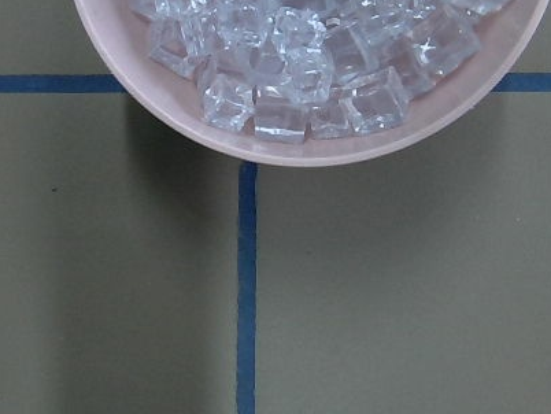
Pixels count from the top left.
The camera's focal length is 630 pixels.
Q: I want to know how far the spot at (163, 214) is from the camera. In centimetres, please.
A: Around 35.5 centimetres.
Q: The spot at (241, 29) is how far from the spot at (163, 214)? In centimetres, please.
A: Around 11.8 centimetres.
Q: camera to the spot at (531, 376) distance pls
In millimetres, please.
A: Around 357 millimetres.
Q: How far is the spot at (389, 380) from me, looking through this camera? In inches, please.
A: Around 14.1 inches.
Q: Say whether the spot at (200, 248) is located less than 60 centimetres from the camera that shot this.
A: Yes.
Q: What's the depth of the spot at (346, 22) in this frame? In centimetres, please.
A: Around 29.1 centimetres.
